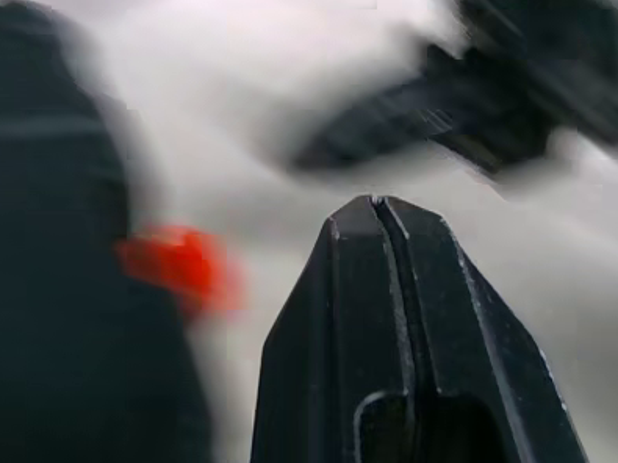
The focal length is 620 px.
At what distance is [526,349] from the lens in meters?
0.068

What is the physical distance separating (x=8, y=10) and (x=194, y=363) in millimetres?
187

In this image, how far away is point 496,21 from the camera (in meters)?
0.179

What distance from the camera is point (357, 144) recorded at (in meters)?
0.176

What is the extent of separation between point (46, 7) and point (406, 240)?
0.306 m

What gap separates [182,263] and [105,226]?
0.090 ft

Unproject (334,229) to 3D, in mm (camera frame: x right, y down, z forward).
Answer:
(3, 0, 78)

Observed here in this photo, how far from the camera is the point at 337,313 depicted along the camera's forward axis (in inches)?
2.61

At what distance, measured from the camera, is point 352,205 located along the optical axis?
0.087 metres

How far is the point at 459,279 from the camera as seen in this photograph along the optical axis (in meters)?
0.072

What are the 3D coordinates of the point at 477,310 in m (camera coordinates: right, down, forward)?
(0.019, 0.009, 0.069)

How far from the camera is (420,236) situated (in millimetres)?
78

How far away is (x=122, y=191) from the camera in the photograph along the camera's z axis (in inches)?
8.48

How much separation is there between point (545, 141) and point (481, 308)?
0.145 meters

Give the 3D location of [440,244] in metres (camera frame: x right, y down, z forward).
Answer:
(0.016, 0.002, 0.077)

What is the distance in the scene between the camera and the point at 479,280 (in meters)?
0.075
